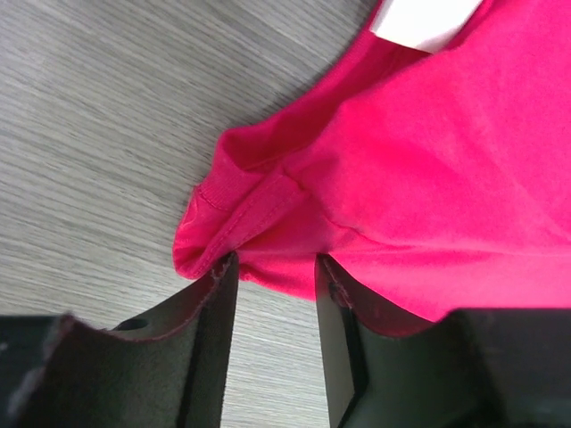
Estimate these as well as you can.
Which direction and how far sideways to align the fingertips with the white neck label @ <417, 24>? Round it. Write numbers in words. four centimetres to the right
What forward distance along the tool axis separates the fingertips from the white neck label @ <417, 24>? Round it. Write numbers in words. three centimetres
